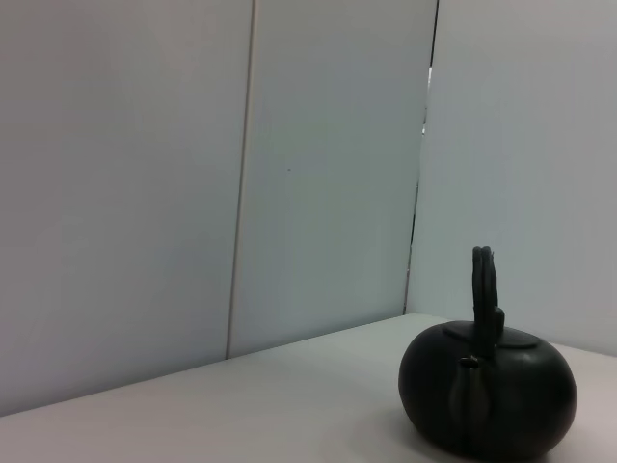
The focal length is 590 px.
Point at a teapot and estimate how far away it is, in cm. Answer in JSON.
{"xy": [489, 401], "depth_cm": 39.7}
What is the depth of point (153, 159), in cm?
52.4
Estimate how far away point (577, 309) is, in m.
0.807
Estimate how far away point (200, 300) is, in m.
0.591
